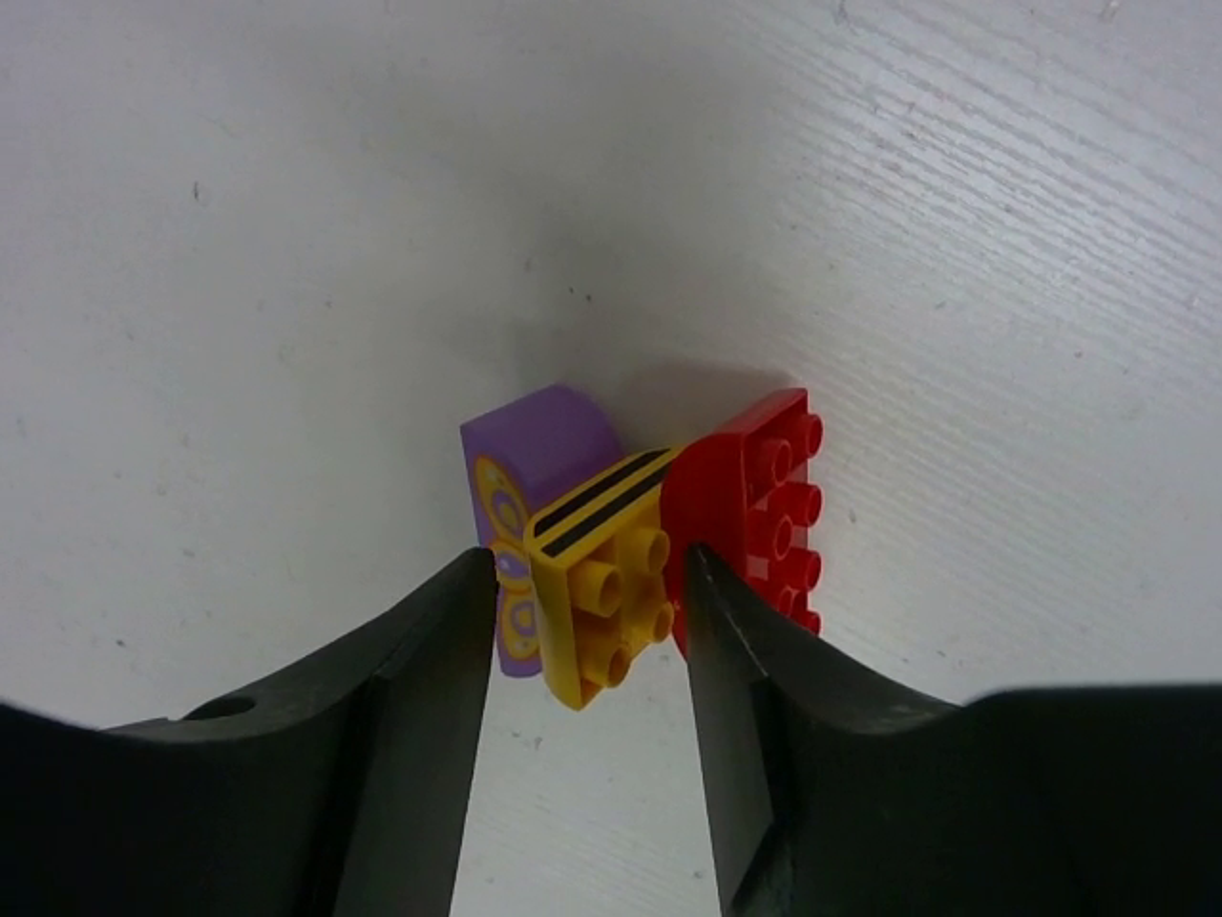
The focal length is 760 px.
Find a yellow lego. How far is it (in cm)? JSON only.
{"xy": [596, 545], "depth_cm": 13.8}
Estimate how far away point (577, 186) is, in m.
0.162
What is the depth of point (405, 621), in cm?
10.2
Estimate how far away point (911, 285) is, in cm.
15.9
